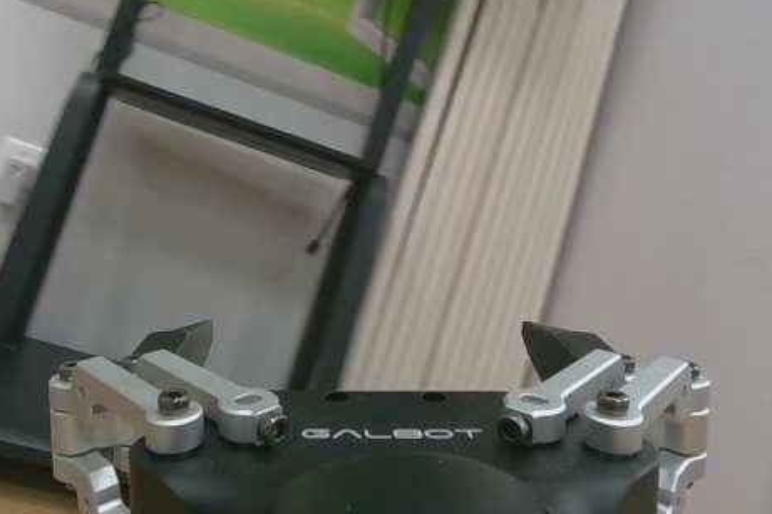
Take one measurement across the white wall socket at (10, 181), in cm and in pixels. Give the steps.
Real size ~ 12.0 cm
Endpoints: (3, 203), (23, 142)
Apparent size = sqrt((23 - 3)**2 + (203 - 142)**2) = 64 px
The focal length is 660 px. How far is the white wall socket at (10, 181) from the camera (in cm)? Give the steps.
Depth = focal length * real size / apparent size = 660 * 12.0 / 64 = 123.8 cm
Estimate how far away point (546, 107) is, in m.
1.355
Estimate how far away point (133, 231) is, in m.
1.303
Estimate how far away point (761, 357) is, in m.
0.905
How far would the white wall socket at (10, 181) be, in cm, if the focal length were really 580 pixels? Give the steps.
Depth = focal length * real size / apparent size = 580 * 12.0 / 64 = 108.8 cm
